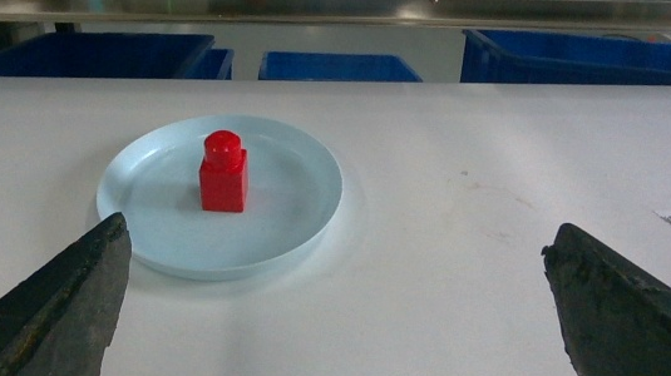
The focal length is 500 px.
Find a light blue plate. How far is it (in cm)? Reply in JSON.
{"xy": [151, 182], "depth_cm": 40.1}
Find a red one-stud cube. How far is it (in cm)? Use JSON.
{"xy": [223, 169], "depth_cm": 35.8}
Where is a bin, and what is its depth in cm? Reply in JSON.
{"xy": [499, 57], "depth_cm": 85.4}
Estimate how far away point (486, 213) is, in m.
0.388
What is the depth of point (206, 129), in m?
0.464
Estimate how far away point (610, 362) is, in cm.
8.2
